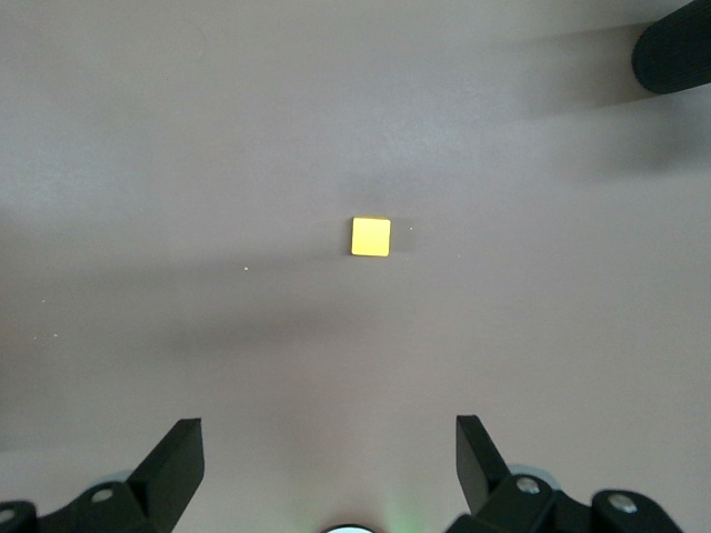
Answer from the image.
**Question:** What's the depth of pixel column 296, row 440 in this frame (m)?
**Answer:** 0.688 metres

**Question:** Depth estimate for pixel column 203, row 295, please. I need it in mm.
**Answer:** 642 millimetres

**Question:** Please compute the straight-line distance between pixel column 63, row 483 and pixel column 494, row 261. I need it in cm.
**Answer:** 78.3 centimetres

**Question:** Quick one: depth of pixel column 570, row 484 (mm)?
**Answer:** 701 millimetres

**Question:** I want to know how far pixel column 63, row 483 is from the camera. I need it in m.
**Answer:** 0.706 metres

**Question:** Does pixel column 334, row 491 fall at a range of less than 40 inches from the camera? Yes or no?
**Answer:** yes

